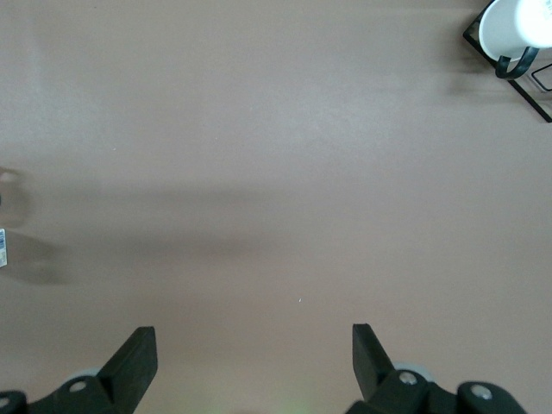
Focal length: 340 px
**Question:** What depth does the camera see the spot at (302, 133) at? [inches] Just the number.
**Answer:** 23.2

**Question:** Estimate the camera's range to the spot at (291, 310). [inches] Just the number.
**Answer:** 25.6

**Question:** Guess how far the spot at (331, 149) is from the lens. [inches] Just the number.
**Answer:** 23.4

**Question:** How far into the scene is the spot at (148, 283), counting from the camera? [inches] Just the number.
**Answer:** 25.3

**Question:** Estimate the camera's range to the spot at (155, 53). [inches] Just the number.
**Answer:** 22.4

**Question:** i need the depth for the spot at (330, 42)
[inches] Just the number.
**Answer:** 22.2

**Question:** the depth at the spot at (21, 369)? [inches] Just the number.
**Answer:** 26.6

